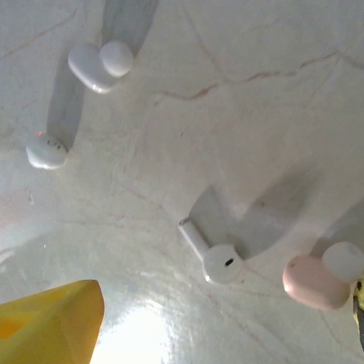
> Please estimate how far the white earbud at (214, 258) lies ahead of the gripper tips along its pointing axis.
23 mm
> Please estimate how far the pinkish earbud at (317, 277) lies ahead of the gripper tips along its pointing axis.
6 mm
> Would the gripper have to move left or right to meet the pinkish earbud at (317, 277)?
right
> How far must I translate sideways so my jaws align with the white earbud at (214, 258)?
5 mm left
